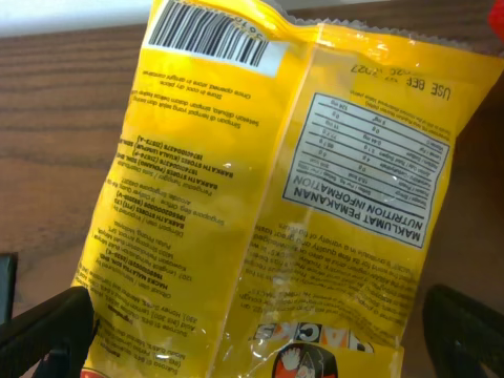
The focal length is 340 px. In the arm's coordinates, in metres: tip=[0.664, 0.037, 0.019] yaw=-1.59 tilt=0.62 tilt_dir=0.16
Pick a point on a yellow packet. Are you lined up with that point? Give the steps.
Yellow packet: pixel (273, 193)
Where the gripper would land, going straight down: (252, 312)
Error right in the image ≈ 0.007 m
Error up in the image ≈ 0.031 m
Image right, in the arm's axes = (cos(yaw), sin(yaw)) = (cos(-1.59), sin(-1.59)) = (-0.019, -1.000)
Image up, in the arm's axes = (-sin(yaw), cos(yaw)) = (1.000, -0.019)
Move = error right × image right + error up × image up = 0.007 × (-0.019, -1.000) + 0.031 × (1.000, -0.019) = (0.031, -0.008) m
New position = tip + move = (0.664, 0.037) + (0.031, -0.008) = (0.695, 0.029) m
Distance to move = √(0.031² + (-0.008)²) = 0.032 m
Lined up (within 0.02 m)? 0.032 ≥ 0.02, so no
